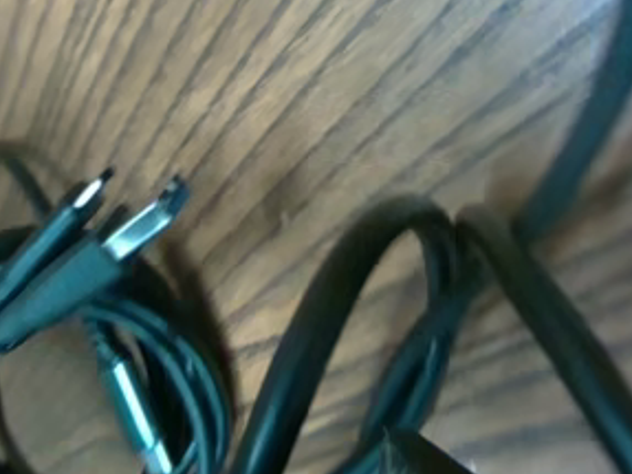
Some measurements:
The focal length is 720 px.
> Distance of the spot at [560, 36] from the lens? Use cm. Leave out the unit.
10.5
> If I drew a straight line from the spot at [571, 223] to the spot at [56, 311], how long would it be? Use cm. Leave out the unit.
8.5
> Tell which is farther away: the spot at [256, 190] or the spot at [97, 188].
spot at [256, 190]
> what depth is the spot at [430, 124] at
Use cm. Leave out the unit.
12.1
> What's the z-distance of the spot at [56, 311] from the camera? Use cm. Leave out the unit.
12.3
> So how far away from us is the spot at [58, 221] in this picture? Use cm. Leave out the unit.
12.1
> Guess how far the spot at [571, 223] is from the lens. Use cm. Leave out the unit.
11.3
